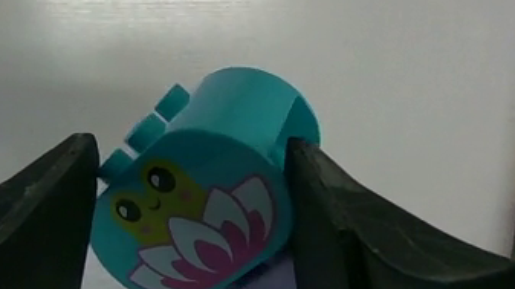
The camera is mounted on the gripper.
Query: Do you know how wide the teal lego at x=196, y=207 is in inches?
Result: About 1.7 inches
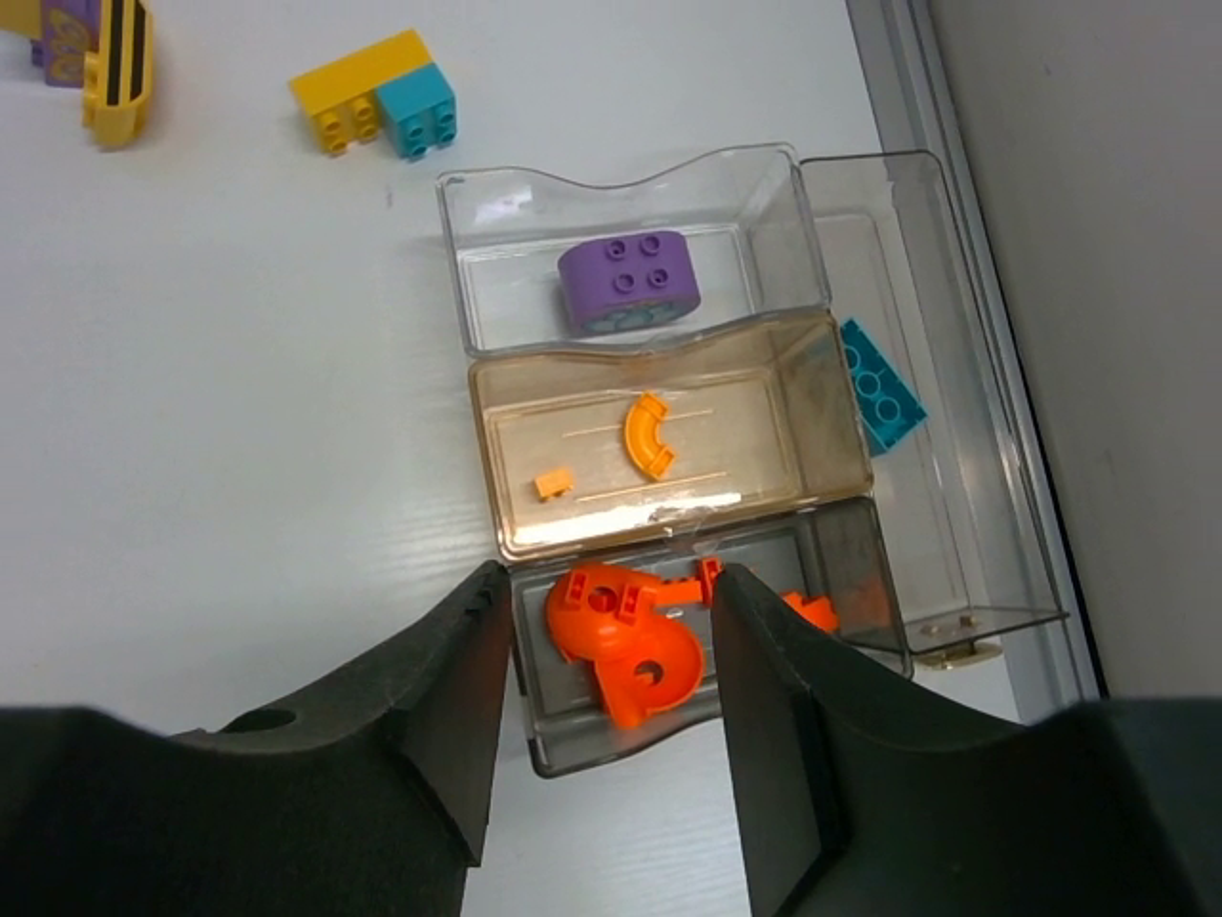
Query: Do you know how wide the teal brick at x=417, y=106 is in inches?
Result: About 1.5 inches
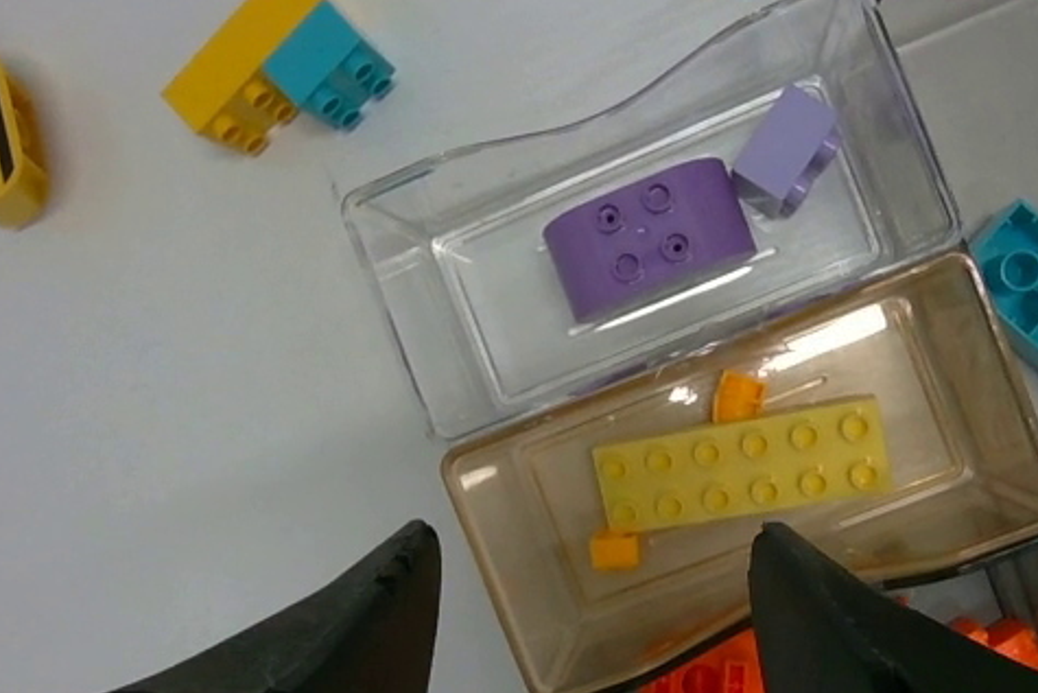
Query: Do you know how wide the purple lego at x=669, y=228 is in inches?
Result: About 1.3 inches
